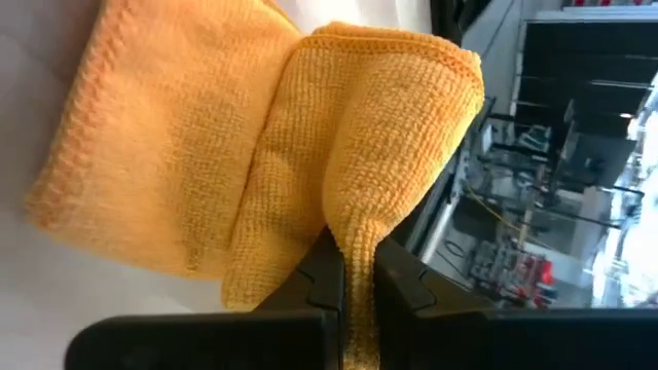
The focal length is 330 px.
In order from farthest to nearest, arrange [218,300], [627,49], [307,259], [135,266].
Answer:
[627,49]
[218,300]
[135,266]
[307,259]

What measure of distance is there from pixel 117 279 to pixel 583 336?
0.135 metres

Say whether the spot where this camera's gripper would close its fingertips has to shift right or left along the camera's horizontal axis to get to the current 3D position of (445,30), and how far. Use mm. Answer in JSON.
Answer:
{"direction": "right", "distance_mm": 92}

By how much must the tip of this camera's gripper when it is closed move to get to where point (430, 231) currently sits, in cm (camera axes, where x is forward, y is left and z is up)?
(28.6, -11.1, -3.8)

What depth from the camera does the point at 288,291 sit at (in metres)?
0.063

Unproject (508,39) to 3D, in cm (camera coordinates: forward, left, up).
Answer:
(388.4, -212.0, 169.4)

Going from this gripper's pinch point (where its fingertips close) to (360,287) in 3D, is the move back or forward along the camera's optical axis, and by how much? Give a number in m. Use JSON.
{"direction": "back", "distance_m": 0.027}

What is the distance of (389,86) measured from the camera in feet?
0.330

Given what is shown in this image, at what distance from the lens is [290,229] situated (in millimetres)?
107

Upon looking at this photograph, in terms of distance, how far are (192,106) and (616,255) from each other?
4.736 m

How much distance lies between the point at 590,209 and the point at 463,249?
1.469 meters

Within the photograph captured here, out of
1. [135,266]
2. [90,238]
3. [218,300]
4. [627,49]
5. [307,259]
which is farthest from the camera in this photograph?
[627,49]

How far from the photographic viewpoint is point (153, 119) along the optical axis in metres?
0.103

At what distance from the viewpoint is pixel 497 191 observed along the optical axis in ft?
13.943

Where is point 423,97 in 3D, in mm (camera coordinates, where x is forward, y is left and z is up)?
(98, -28, 26)

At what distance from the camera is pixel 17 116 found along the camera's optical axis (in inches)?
3.42

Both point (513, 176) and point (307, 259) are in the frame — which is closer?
point (307, 259)

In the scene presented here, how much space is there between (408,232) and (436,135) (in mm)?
253

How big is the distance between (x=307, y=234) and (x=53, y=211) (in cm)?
7.2

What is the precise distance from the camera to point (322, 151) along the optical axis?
0.110 m

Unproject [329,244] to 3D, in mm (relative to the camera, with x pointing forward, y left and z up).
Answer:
(88, -1, -16)

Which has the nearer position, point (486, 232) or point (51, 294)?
point (51, 294)

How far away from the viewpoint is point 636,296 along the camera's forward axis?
3462 millimetres

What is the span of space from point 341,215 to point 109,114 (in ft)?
0.237

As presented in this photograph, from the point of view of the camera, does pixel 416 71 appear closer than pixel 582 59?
Yes

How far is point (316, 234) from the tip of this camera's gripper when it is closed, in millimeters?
15

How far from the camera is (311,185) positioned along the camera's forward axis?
0.109 metres
